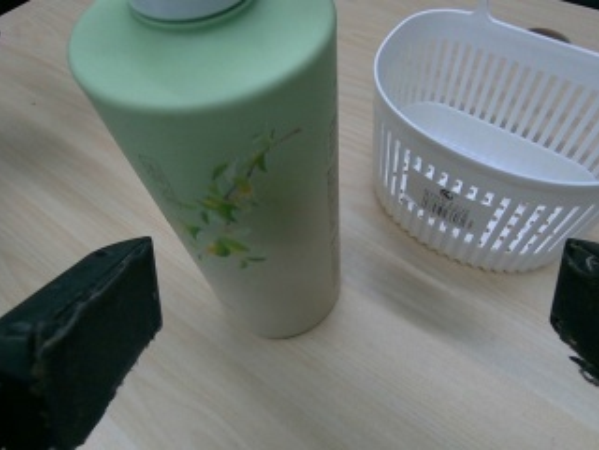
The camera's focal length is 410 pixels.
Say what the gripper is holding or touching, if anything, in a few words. Nothing
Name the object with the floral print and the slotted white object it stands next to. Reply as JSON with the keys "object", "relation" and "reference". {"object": "green bottle", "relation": "next to", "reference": "white basket"}
I'm trying to tell which is farther from the camera, the point at [4, 203] or the bottle near [229, 169]. the point at [4, 203]
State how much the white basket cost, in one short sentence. I can't tell the basket's price from the photo.
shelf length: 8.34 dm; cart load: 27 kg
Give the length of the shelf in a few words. 8.34 dm
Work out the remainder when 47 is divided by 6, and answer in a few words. 5
